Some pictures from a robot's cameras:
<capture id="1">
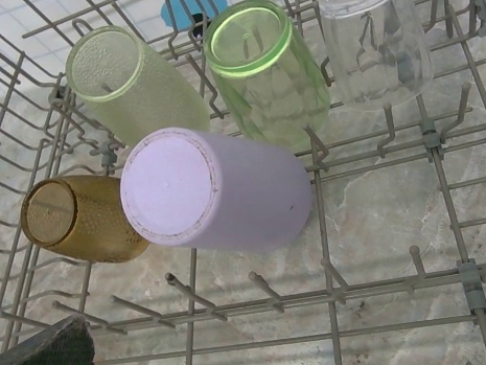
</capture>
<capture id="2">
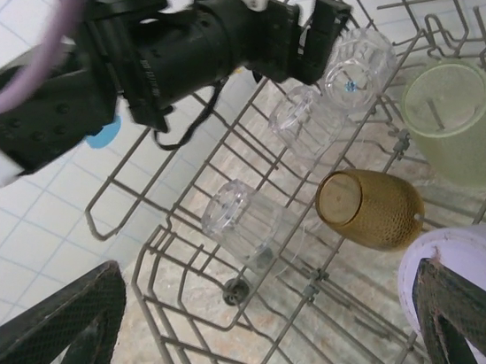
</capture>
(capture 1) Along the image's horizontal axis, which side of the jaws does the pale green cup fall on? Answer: Left
